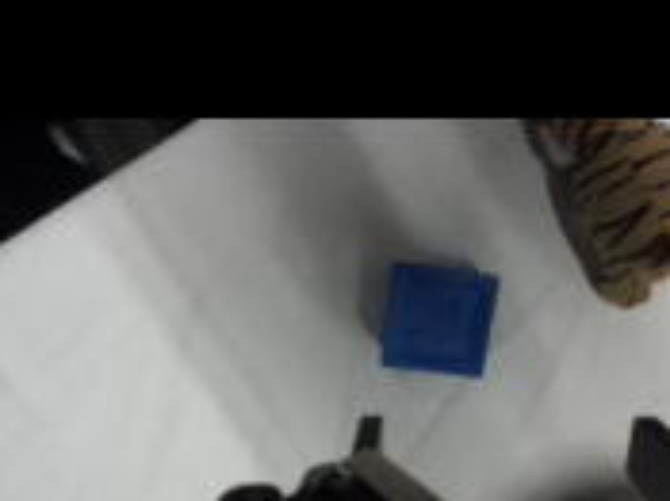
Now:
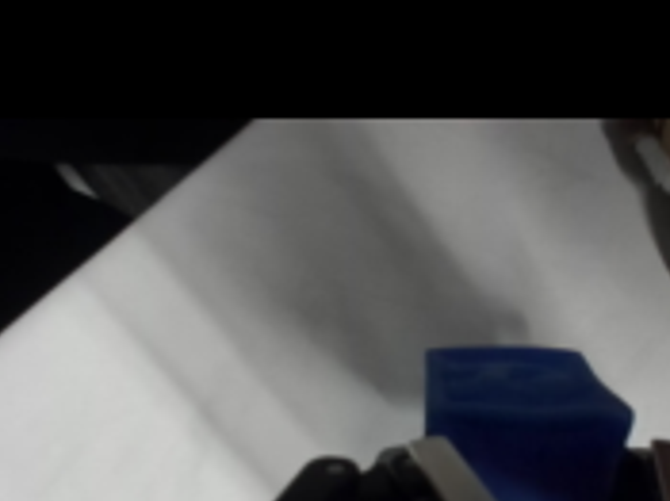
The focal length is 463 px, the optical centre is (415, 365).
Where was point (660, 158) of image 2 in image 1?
[552, 140]
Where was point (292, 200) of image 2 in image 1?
[281, 145]
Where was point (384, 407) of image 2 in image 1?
[340, 317]
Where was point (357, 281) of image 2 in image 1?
[327, 213]
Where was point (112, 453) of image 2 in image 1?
[114, 336]
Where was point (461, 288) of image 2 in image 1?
[406, 227]
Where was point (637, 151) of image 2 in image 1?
[539, 136]
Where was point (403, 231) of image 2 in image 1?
[365, 178]
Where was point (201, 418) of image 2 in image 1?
[190, 313]
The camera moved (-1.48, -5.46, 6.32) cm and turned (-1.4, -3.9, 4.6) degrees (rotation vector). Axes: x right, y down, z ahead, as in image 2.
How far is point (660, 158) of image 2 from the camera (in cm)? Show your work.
In image 1: (552, 140)
Lens distortion: small
With the camera's turn undone = (552, 140) rotated by (1.4, 3.9, -4.6) degrees = (569, 109)
Disparity in x = 569 - 660 = -91 px
Pixels from centre = 569 - 415 = 154 px
Depth = (focal length * move right - pixels from centre * move ahead) / disparity = (463 * (-1.48) - 154 * 6.32) / (-91) = (-685.24 - 973.28) / (-91) = -1658.52 / (-91) = 18.2 cm
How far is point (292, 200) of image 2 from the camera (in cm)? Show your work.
In image 1: (281, 145)
Lens distortion: small
With the camera's turn undone = (281, 145) rotated by (1.4, 3.9, -4.6) degrees = (296, 145)
Disparity in y = 145 - 200 = -55 px
Pixels from centre = 145 - 365 = -220 px
Depth = (focal length * move down - pixels from centre * move ahead) / disparity = (463 * (-5.46) - (-220) * 6.32) / (-55) = (-2527.98 - (-1390.4)) / (-55) = -1137.58 / (-55) = 20.7 cm
